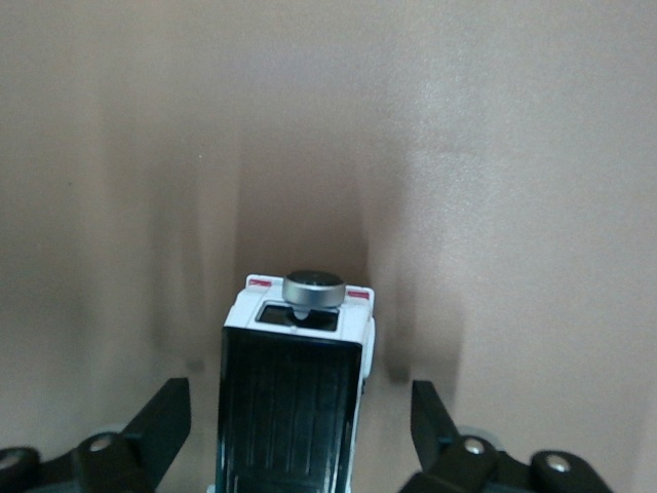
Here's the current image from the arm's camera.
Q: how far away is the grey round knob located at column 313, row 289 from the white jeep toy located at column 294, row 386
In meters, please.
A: around 0.030 m
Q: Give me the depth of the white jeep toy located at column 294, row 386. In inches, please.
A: around 4.7 in
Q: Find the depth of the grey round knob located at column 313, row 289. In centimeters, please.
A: around 12.6 cm
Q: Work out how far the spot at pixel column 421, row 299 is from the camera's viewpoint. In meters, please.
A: around 0.164 m
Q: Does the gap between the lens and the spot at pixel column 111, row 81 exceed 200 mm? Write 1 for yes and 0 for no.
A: 0
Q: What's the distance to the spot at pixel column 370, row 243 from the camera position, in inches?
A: around 6.4 in
